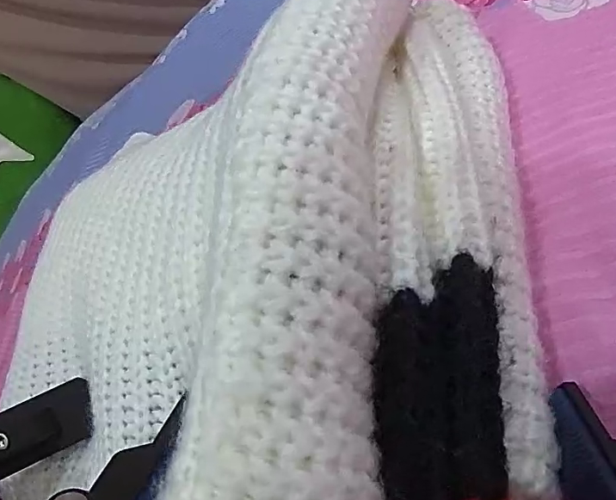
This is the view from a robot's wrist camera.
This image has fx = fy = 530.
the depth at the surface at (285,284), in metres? 0.091 metres
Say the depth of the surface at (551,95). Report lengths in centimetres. 16.3 centimetres
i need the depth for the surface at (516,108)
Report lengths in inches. 6.7 inches
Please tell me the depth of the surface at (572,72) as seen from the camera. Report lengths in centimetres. 16.1 centimetres
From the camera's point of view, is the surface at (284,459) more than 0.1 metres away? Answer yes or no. no
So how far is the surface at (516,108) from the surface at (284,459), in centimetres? 14.6 centimetres
